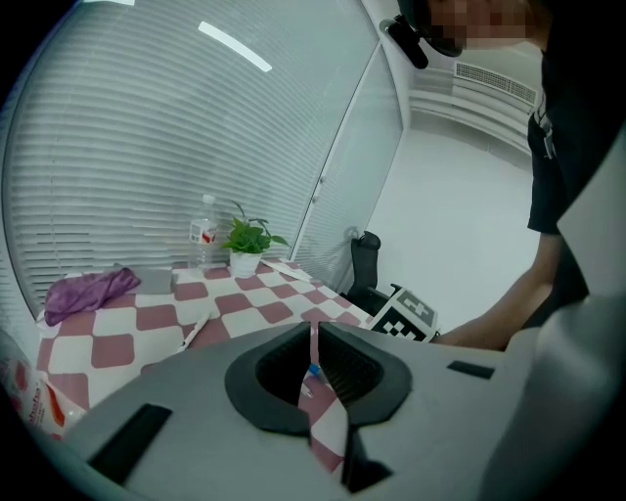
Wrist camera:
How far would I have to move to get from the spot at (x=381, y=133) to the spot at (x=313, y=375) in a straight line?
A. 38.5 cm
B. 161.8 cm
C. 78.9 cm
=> B
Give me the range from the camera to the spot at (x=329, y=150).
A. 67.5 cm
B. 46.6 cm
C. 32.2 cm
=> A
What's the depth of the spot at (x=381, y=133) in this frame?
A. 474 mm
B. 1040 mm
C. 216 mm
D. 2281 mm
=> B
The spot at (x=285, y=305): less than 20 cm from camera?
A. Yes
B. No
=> B
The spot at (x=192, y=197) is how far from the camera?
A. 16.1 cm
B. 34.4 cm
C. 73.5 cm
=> B
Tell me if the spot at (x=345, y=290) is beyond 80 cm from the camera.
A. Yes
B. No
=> A
